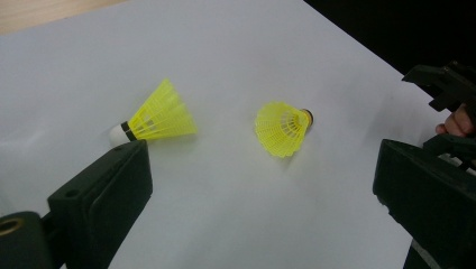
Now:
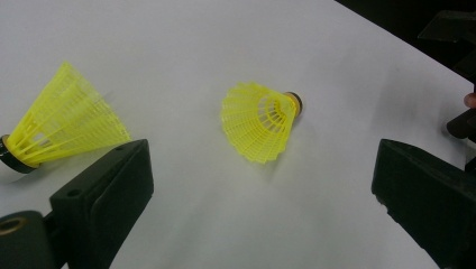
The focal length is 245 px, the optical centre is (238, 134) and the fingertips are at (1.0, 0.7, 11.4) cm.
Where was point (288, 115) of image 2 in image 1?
[302, 125]
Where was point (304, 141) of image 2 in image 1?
[313, 146]
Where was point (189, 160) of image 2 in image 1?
[231, 151]
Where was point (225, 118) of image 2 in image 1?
[257, 123]
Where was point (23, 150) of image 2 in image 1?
[139, 131]
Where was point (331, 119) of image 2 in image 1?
[334, 132]
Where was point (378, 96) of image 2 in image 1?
[373, 118]
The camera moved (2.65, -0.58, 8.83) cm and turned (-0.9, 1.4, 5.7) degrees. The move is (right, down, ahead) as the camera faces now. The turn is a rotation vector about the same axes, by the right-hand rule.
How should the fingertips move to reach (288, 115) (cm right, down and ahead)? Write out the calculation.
Same point in image 1: (302, 125)
Lens distortion: small
Without the rotation = (302, 125) rotated by (0.9, -1.4, -5.7) degrees = (294, 115)
Disparity in x = 294 - 288 = 6 px, too small to triangulate
Estimated depth ≈ 20.3 cm
Right of the camera = (x - centre x) × depth / focal length = (288 - 238) × 20.3 / 245 = 4.1 cm
Down from the camera = (y - centre y) × depth / focal length = (115 - 134) × 20.3 / 245 = -1.6 cm
From the fingertips = (right, down, depth) - fingertips = (4.1, -1.6, 20.3) - (1.0, 0.7, 11.4) = (3.1, -2.3, 8.9) cm
Would closing now pinch that exact spot? no
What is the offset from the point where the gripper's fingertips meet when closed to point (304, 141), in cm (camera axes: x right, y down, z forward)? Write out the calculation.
Same point in image 1: (313, 146)
Lens distortion: small
Without the rotation = (313, 146) rotated by (0.9, -1.4, -5.7) degrees = (307, 135)
Disparity in y = 135 - 141 = -6 px, too small to triangulate
Estimated depth ≈ 23.5 cm
Right of the camera = (x - centre x) × depth / focal length = (304 - 238) × 23.5 / 245 = 6.3 cm
Down from the camera = (y - centre y) × depth / focal length = (141 - 134) × 23.5 / 245 = 0.7 cm
From the fingertips = (right, down, depth) - fingertips = (6.3, 0.7, 23.5) - (1.0, 0.7, 11.4) = (5.3, 0.0, 12.1) cm
Would closing now pinch that exact spot? no
